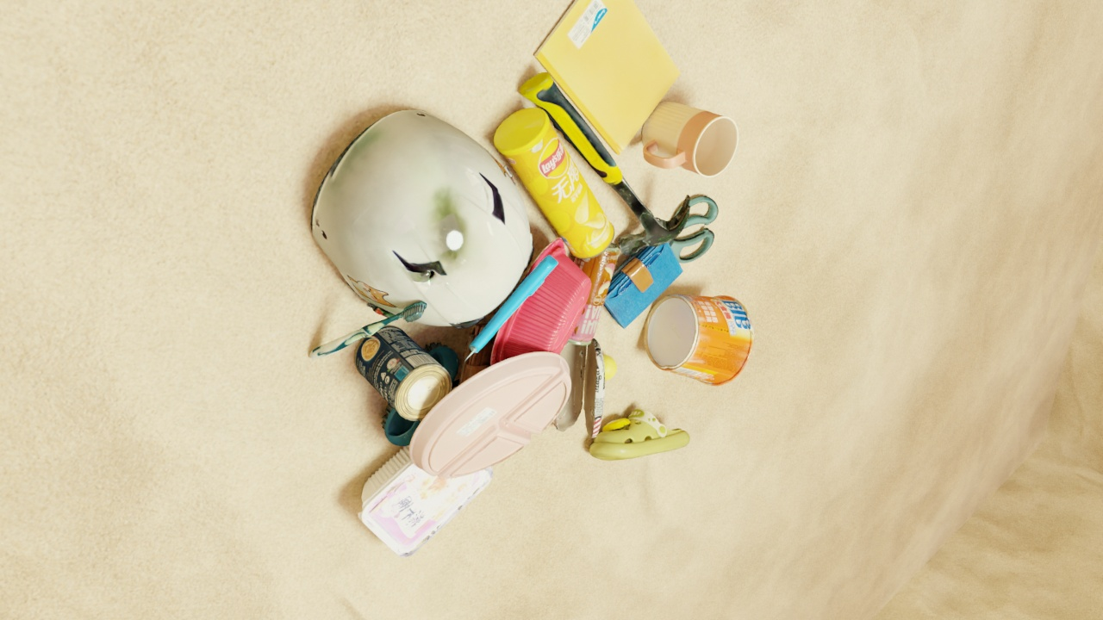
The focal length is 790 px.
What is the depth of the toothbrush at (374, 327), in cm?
87.1
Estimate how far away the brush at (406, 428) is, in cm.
100.6
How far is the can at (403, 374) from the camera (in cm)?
94.5
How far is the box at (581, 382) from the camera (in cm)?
118.7
